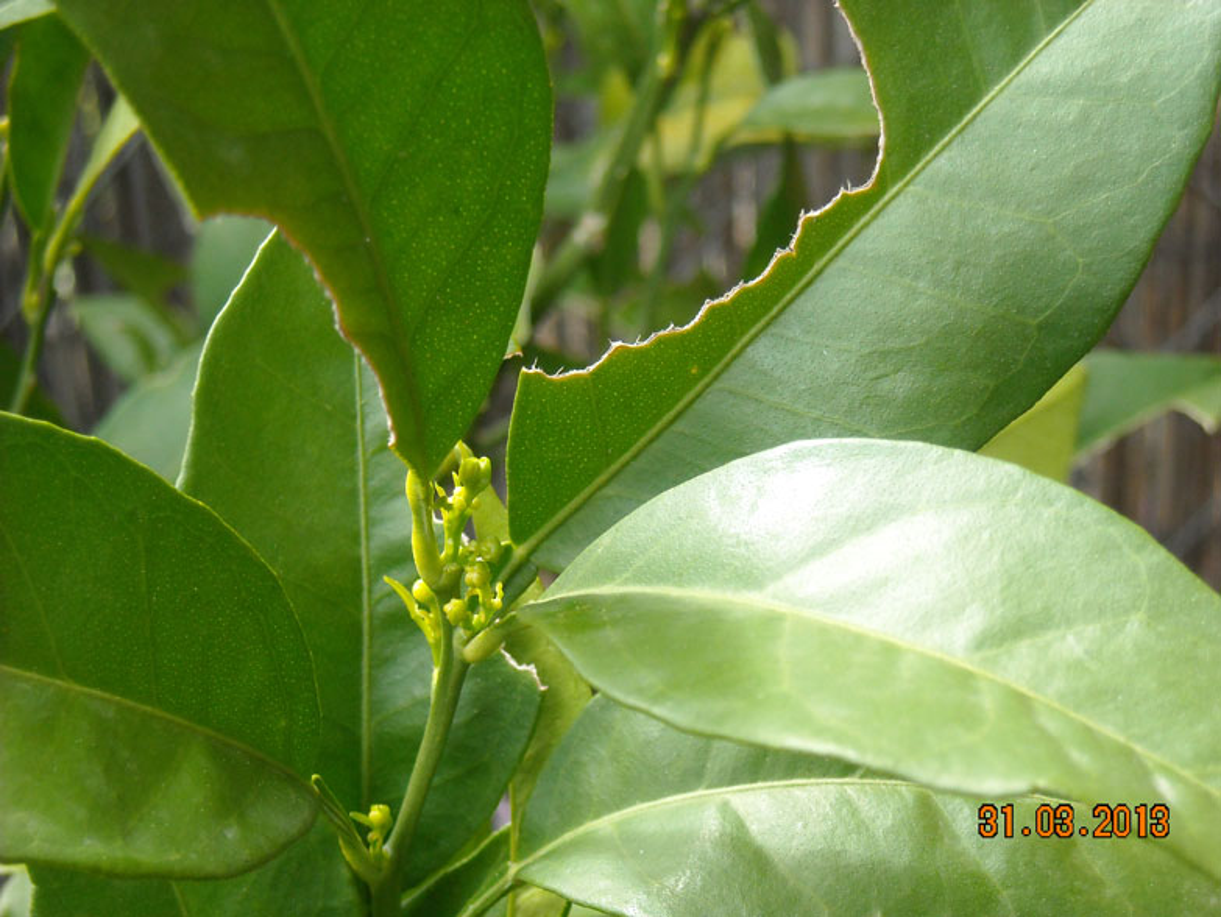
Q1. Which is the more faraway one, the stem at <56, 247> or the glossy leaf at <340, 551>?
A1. the stem

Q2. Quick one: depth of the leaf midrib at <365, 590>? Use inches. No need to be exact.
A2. ~9 in

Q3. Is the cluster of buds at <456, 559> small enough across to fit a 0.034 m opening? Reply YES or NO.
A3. YES

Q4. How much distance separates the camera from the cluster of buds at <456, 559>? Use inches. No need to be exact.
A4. ~8 in

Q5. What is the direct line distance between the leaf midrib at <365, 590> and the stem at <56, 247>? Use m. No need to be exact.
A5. ~0.11 m

